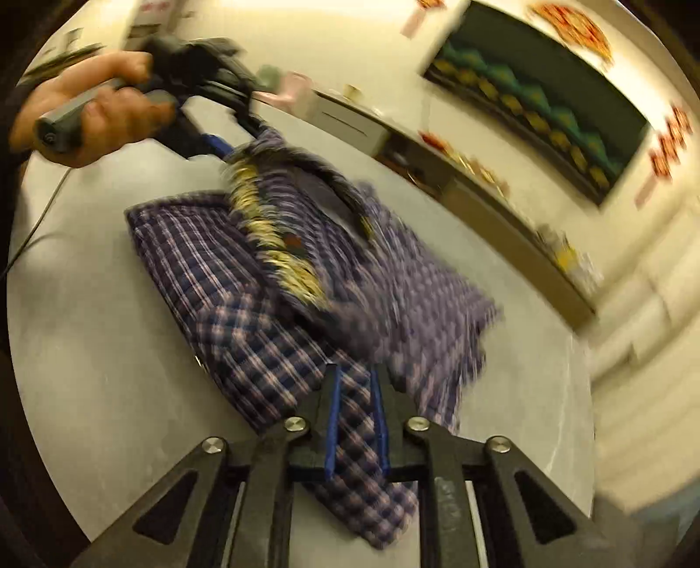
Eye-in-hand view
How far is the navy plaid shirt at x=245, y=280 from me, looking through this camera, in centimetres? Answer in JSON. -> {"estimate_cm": 17.5}
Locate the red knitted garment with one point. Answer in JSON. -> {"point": null}
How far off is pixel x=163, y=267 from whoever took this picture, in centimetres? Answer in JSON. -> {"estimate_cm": 16.2}
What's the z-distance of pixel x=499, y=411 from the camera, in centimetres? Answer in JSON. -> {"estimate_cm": 25.5}
